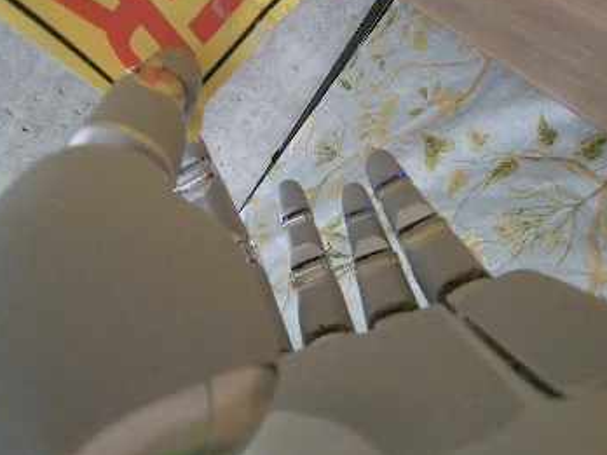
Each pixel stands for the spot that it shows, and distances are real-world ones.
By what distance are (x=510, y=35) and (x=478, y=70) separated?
12.5 centimetres

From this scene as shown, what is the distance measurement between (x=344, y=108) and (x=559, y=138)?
33.4 centimetres

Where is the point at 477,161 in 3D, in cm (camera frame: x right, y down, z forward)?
(21.9, -7.7, 51.3)

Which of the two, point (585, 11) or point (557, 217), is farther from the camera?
point (557, 217)

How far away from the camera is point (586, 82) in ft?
1.21

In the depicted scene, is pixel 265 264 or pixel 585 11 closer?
pixel 585 11

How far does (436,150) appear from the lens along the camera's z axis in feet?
1.81

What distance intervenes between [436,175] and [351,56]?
11.50 inches

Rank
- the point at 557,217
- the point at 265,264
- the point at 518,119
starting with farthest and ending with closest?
the point at 265,264
the point at 518,119
the point at 557,217

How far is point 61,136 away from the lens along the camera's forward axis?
2.288ft

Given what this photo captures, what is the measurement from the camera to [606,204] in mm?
408

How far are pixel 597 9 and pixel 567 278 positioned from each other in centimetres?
23.2

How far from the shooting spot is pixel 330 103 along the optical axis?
2.367ft

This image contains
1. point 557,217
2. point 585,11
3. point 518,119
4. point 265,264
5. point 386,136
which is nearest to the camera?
point 585,11

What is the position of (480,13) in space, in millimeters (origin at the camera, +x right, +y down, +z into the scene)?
(186, -209, 435)

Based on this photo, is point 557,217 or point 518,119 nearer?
point 557,217

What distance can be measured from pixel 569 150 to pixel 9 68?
2.583 ft

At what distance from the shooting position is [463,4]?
45.5 cm

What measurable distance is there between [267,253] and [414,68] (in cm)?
37.8

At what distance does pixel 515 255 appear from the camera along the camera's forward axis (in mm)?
447

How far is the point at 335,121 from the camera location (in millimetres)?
702

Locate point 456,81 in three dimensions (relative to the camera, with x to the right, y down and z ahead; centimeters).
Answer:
(21.0, -18.7, 56.3)

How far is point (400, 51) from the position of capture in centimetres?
64.2
